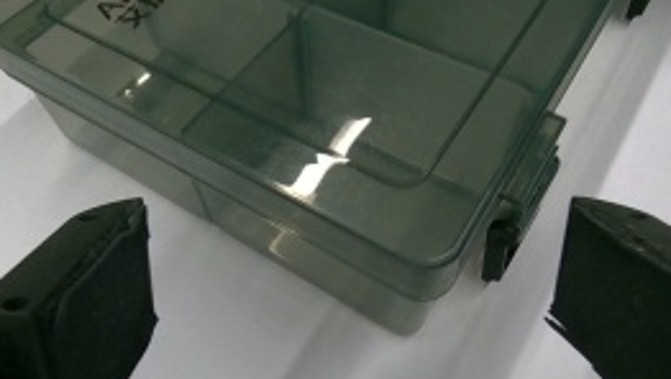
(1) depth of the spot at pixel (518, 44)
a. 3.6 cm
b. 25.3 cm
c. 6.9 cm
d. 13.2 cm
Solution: d. 13.2 cm
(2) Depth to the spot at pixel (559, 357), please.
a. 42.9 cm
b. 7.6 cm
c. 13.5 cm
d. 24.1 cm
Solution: c. 13.5 cm
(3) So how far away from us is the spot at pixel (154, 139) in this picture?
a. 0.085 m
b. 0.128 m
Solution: b. 0.128 m
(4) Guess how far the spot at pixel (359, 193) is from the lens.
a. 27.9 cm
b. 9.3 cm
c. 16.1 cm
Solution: c. 16.1 cm
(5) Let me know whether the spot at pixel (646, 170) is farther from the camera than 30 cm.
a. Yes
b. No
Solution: b. No
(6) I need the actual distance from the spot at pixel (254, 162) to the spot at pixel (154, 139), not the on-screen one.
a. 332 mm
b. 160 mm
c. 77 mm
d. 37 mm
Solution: d. 37 mm
